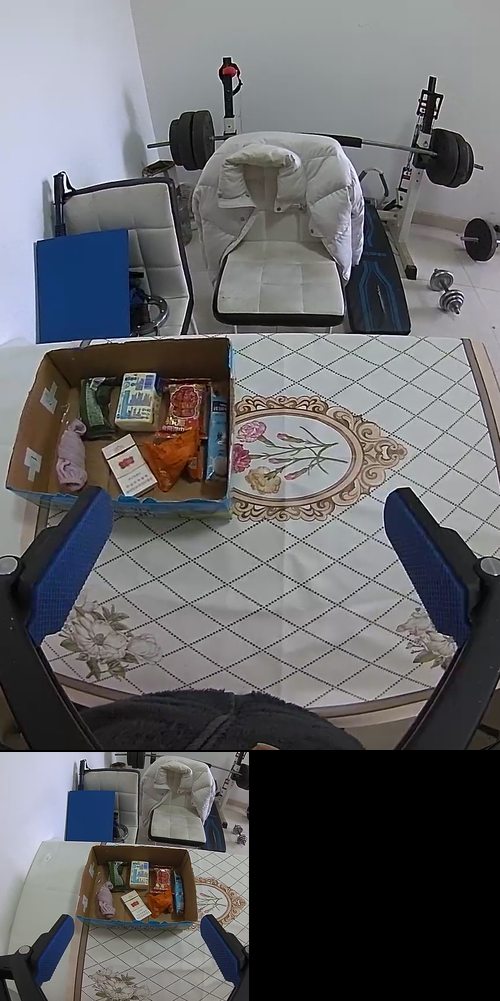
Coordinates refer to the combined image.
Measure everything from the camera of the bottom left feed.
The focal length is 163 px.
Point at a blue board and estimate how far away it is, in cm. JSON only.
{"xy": [90, 815], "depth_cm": 91.2}
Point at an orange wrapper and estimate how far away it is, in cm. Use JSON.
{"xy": [159, 903], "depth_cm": 48.1}
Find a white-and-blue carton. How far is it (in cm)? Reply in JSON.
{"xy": [138, 874], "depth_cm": 54.5}
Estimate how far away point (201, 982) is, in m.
0.40
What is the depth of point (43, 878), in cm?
58.3
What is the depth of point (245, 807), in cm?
201.9
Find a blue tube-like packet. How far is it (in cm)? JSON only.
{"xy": [179, 891], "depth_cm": 52.7}
